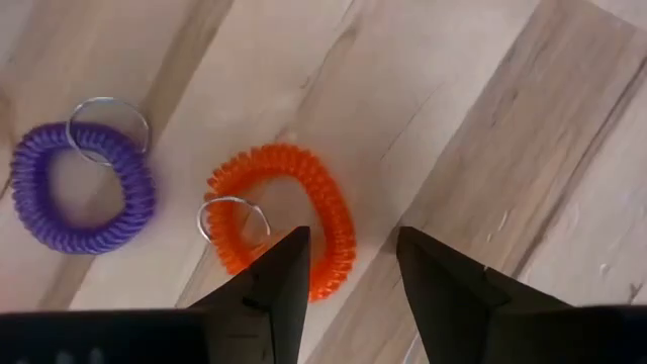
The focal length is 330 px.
pointing line of jaws within 1cm of the orange spring keychain seen at 288,218
(Y/N) -> N
Q: how far are the fingertips from the purple spring keychain seen at 81,187? Roughly is fine. -> 11cm
